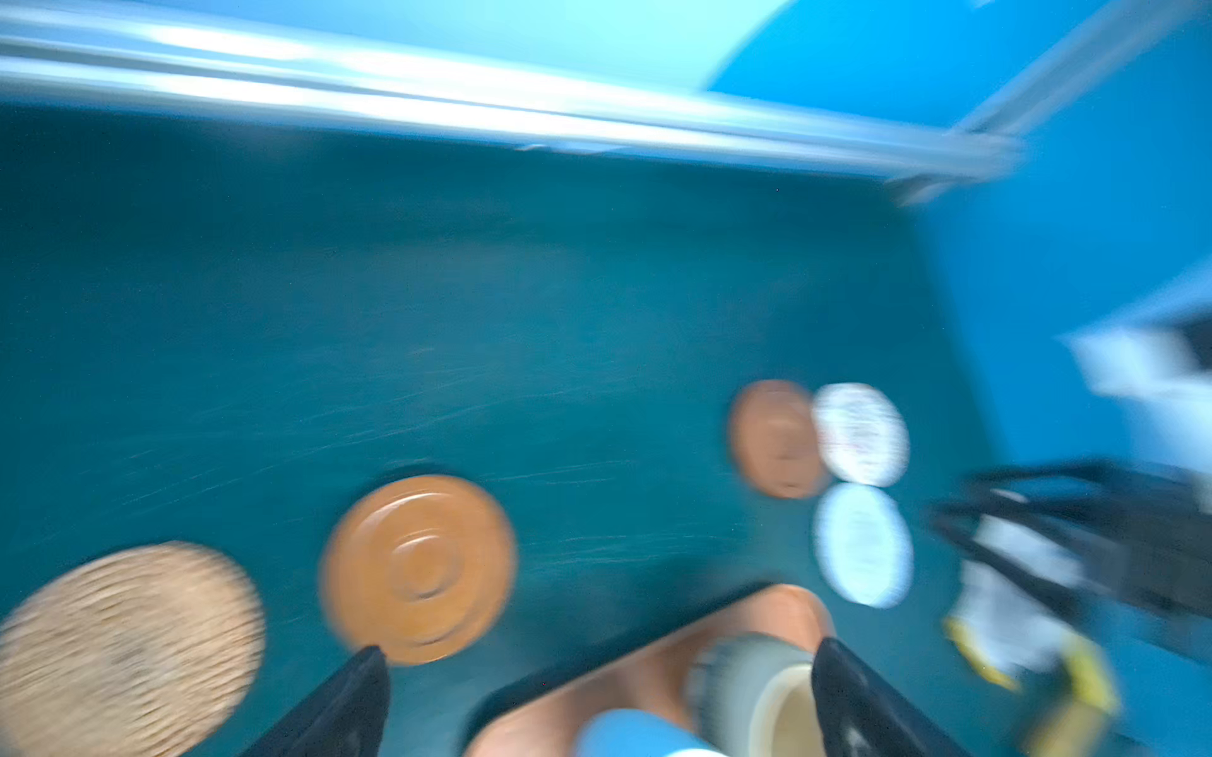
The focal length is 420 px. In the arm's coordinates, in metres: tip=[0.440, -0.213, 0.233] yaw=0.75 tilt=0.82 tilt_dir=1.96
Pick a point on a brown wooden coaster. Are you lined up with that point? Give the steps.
Brown wooden coaster: at (423, 553)
Where the gripper would land if lowered vertically: (481, 585)
Gap right in the image ≈ -0.037 m
Gap up in the image ≈ 0.018 m
Image right, in the arm's axes = (cos(yaw), sin(yaw)) = (cos(0.75), sin(0.75)) = (0.732, 0.682)
Image up, in the arm's axes = (-sin(yaw), cos(yaw)) = (-0.682, 0.732)
Move = gap right * image right + gap up * image up = -0.037 * (0.732, 0.682) + 0.018 * (-0.682, 0.732) = (-0.039, -0.012) m
New position = tip + move = (0.440, -0.213) + (-0.039, -0.012) = (0.401, -0.225) m
Length of the move = sqrt((-0.039)^2 + (-0.012)^2) = 0.041 m
Lined up (within 0.02 m)? 0.041 >= 0.02, so no
